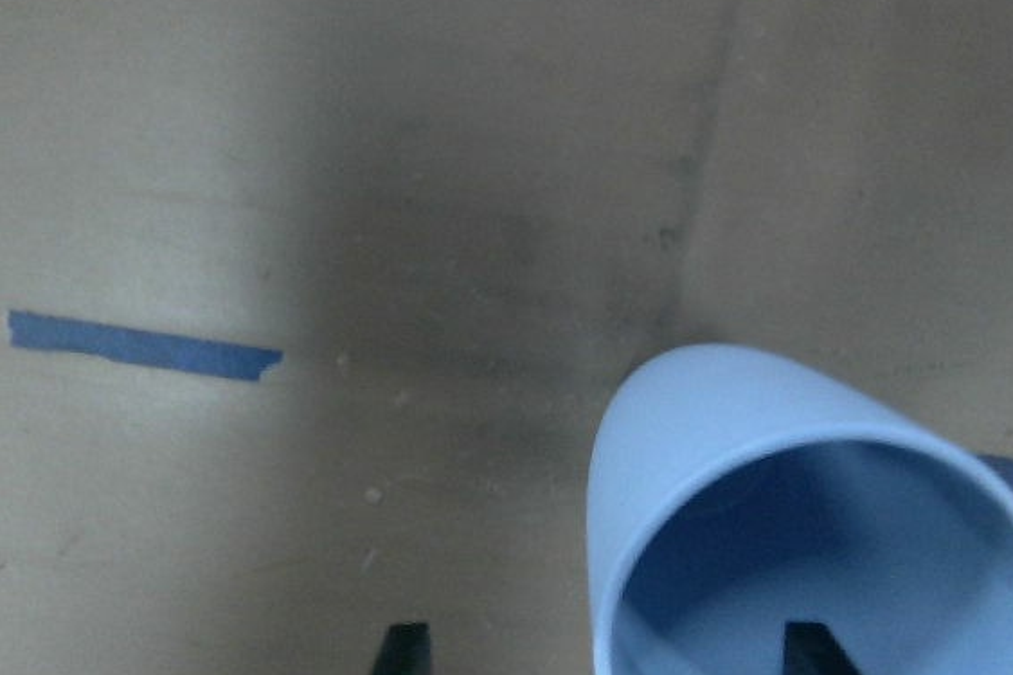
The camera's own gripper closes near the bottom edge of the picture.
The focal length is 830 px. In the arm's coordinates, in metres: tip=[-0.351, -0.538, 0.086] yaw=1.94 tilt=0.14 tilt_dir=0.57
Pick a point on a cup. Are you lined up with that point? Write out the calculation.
Cup: pixel (690, 438)
Spot straight below the gripper: (614, 649)
Gap right in the picture: about 0.013 m
Gap up in the picture: about 0.043 m
Picture right, in the arm's axes = (cos(yaw), sin(yaw)) = (cos(1.94), sin(1.94)) = (-0.361, 0.933)
Picture up, in the arm's axes = (-sin(yaw), cos(yaw)) = (-0.933, -0.361)
Move = gap right * picture right + gap up * picture up = 0.013 * (-0.361, 0.933) + 0.043 * (-0.933, -0.361) = (-0.045, -0.003) m
New position = tip + move = (-0.351, -0.538) + (-0.045, -0.003) = (-0.396, -0.541) m
Length of the move = sqrt((-0.045)^2 + (-0.003)^2) = 0.045 m
Lined up (within 0.02 m)? 0.045 >= 0.02, so no
